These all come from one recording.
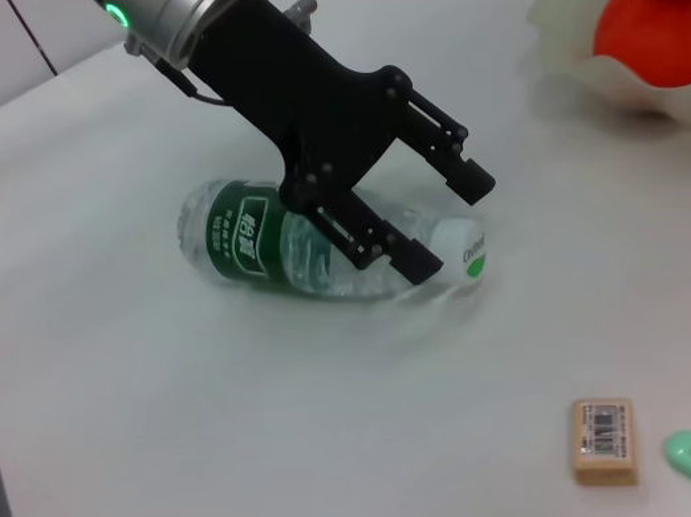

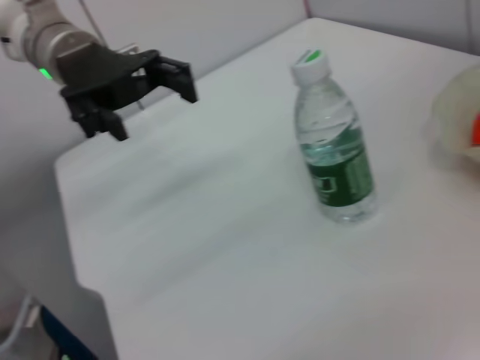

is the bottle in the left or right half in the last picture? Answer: Right.
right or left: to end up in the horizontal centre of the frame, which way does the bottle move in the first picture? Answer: Right.
